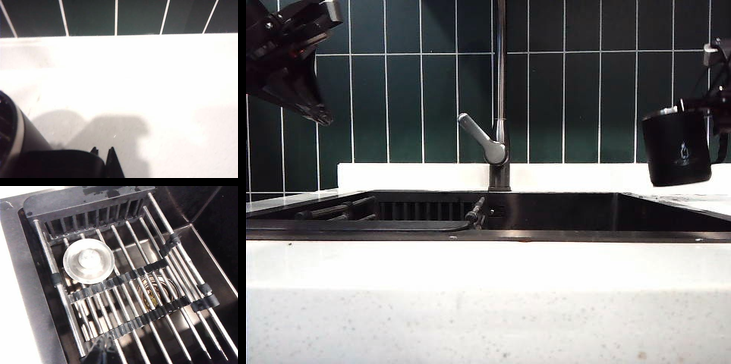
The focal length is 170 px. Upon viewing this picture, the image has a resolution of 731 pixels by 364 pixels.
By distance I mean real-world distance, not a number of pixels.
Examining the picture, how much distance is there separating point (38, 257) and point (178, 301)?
0.778 feet

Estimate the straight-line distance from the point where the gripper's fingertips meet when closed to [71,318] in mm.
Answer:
125

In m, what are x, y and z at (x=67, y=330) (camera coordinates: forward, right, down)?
(0.216, -0.070, 0.071)

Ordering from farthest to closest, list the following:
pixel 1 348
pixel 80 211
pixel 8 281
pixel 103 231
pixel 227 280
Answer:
pixel 227 280, pixel 103 231, pixel 80 211, pixel 8 281, pixel 1 348

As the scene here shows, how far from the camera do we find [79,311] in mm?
286

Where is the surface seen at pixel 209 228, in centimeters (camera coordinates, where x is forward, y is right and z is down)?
(48.7, 25.1, -13.5)

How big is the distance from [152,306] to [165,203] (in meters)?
0.24

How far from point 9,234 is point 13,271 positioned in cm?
5.3

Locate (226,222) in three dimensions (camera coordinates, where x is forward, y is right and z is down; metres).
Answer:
(0.436, 0.270, -0.137)

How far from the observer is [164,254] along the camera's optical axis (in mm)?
311

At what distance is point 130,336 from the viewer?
14.53 inches

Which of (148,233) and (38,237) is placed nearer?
(38,237)

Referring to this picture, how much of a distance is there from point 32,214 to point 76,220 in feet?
0.23

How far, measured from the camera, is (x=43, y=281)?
216 mm

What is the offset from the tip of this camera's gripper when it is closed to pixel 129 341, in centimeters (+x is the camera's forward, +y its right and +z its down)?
(27.1, 2.6, 10.5)

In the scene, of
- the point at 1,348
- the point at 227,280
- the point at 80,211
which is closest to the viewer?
the point at 1,348

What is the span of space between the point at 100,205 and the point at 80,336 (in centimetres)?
20.1

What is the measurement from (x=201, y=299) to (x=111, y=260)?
0.16 m

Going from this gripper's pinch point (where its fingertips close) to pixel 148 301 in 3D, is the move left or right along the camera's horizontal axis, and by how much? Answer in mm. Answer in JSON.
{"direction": "right", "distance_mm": 56}

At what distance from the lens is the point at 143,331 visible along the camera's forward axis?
0.37m

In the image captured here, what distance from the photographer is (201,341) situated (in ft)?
0.92

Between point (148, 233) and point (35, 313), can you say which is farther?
point (148, 233)

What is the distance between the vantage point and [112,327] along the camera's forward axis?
272 millimetres

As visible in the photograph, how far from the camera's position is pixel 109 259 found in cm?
29.8

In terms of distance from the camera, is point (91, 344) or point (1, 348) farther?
point (91, 344)

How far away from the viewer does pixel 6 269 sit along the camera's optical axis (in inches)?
8.46

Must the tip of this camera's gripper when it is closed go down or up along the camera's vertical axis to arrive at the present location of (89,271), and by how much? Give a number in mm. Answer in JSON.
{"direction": "up", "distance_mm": 45}
